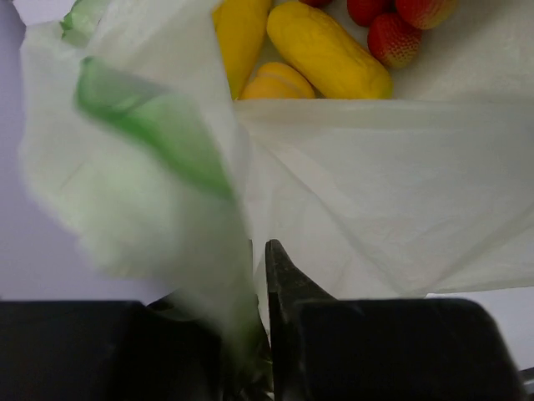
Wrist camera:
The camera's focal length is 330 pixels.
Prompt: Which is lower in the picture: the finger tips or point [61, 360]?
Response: point [61, 360]

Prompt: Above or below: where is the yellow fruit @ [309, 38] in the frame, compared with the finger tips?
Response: above

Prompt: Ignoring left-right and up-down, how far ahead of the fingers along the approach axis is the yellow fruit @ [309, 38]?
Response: 16.2 cm

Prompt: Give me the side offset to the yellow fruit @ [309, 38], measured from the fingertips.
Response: 3.5 cm right

